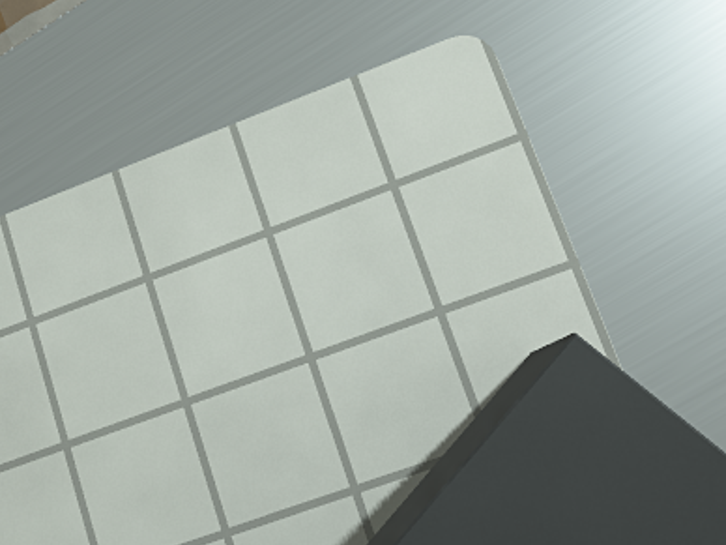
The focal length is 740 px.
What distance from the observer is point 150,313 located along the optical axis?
23.0 cm

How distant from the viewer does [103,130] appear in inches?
9.57

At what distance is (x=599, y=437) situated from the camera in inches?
5.43

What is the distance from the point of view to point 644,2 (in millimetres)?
230

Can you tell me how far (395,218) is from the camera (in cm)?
22.6

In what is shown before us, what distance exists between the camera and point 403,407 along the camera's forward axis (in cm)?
21.7
